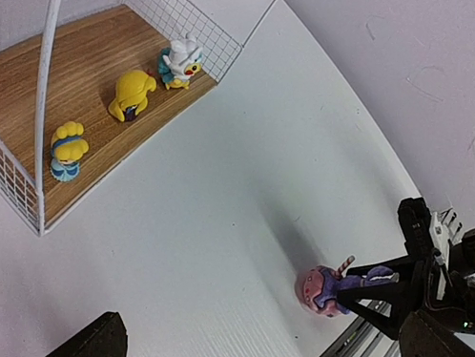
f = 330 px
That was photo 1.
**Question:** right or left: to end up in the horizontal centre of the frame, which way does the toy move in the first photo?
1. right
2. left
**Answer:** 1.

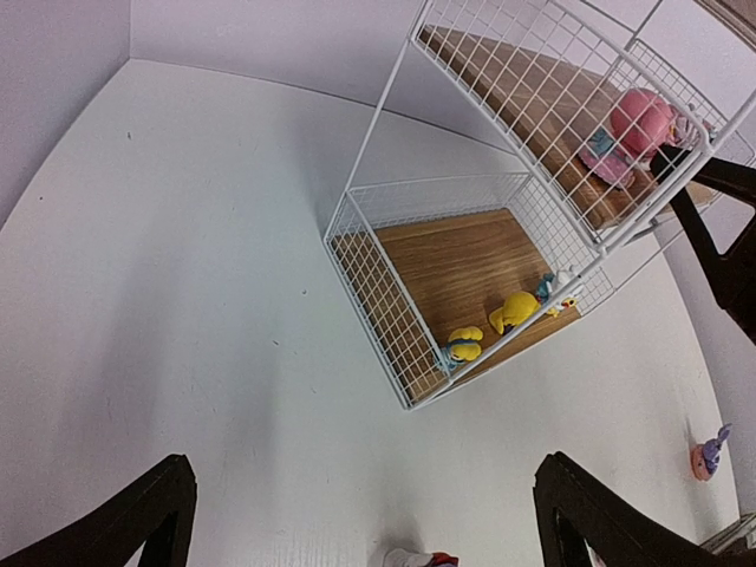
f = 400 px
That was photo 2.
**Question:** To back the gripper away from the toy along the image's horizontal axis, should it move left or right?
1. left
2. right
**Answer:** 1.

